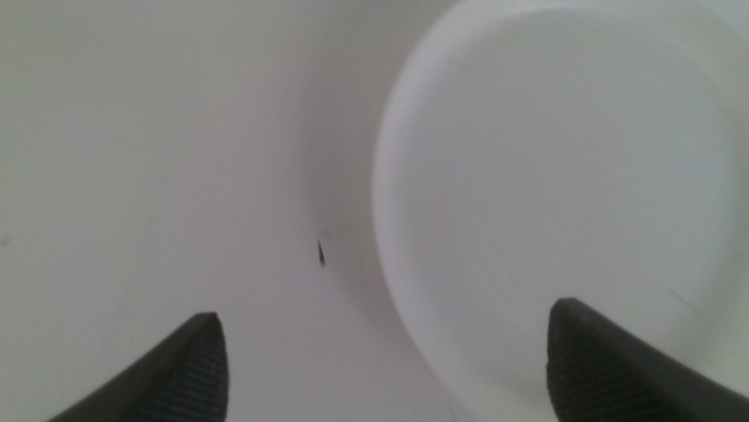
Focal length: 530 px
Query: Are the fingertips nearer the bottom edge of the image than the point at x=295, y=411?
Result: No.
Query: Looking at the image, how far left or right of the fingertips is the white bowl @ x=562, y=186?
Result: 3.1 in right.
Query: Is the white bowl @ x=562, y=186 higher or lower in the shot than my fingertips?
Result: Higher.
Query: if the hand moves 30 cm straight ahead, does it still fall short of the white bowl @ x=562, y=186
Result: No.
